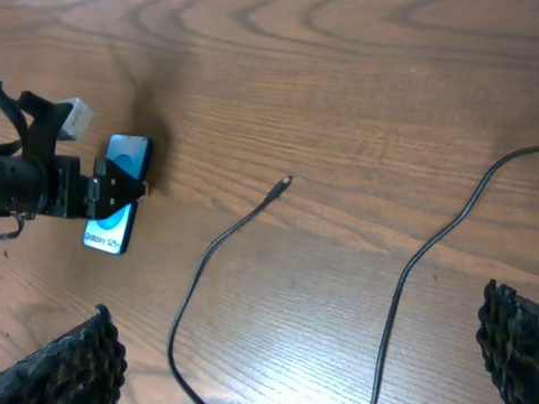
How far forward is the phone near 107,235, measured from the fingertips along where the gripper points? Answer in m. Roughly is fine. About 0.33 m
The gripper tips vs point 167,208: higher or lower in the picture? Lower
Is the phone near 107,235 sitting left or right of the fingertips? Left
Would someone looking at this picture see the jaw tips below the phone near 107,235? Yes
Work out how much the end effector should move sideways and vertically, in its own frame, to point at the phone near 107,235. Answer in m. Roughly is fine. 0.23 m to the left, then 0.16 m down
